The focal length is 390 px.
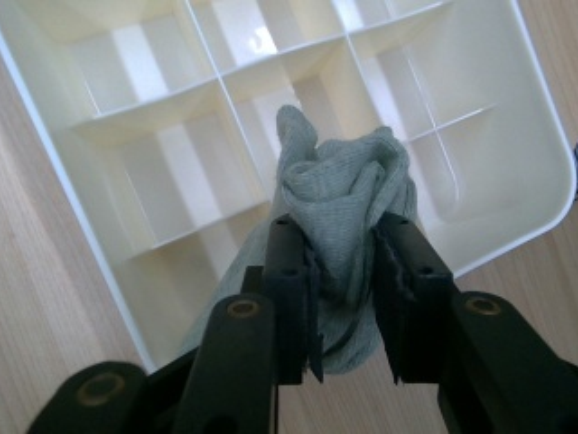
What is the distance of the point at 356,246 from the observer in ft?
0.307

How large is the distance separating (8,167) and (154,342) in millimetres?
126

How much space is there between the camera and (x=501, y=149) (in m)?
0.204

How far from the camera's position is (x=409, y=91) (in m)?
0.238

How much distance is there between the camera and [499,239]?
0.173 meters

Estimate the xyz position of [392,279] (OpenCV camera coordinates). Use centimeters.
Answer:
(2.1, 1.3, 7.8)

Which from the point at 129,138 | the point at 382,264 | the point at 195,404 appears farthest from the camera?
the point at 129,138

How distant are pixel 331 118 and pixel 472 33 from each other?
84 millimetres

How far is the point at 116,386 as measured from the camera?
0.057 meters

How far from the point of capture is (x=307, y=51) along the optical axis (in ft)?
0.606

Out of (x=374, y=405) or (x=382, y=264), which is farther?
(x=374, y=405)

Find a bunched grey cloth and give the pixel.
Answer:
[342, 192]

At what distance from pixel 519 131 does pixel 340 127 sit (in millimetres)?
93

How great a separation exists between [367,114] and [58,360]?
19.8 cm

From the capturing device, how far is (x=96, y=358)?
8.04 inches

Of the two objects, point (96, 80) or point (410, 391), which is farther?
point (410, 391)

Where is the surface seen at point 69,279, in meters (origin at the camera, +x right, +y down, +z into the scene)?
(-0.111, 0.032, 0.203)

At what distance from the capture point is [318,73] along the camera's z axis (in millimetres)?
223
